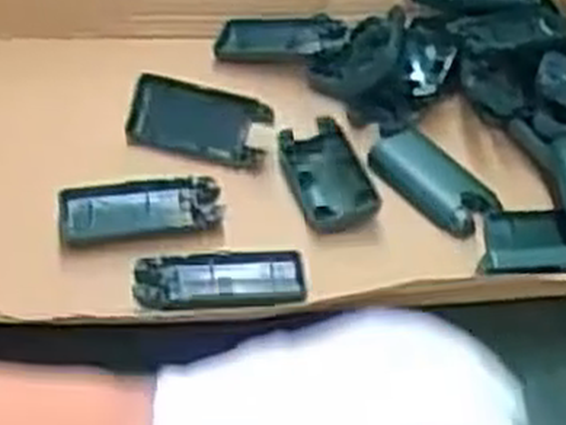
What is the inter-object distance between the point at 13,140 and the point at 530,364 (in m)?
0.42

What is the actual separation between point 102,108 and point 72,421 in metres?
0.42

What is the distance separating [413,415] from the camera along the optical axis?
391 millimetres

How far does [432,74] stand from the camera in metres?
0.74

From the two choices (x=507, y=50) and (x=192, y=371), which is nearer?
(x=192, y=371)

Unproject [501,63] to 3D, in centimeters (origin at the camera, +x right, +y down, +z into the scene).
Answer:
(15.3, -10.4, 74.4)

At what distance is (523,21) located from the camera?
0.74 metres

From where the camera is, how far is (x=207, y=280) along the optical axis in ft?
1.99

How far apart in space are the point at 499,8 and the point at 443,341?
0.39 m

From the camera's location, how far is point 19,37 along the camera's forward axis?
0.79 meters

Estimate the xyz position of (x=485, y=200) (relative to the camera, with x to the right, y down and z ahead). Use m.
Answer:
(0.124, -0.008, 0.648)

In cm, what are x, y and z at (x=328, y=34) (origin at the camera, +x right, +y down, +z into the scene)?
(3.3, -12.6, 76.8)

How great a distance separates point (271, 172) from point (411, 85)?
0.12 metres

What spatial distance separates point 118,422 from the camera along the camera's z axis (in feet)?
1.35

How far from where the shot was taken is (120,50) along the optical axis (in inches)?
31.15

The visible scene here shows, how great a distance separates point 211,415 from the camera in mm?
403

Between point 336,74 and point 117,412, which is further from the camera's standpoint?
point 336,74

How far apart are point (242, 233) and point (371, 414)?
267 mm

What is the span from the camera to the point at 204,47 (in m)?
0.79

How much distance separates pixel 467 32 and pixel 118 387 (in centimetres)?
40.2
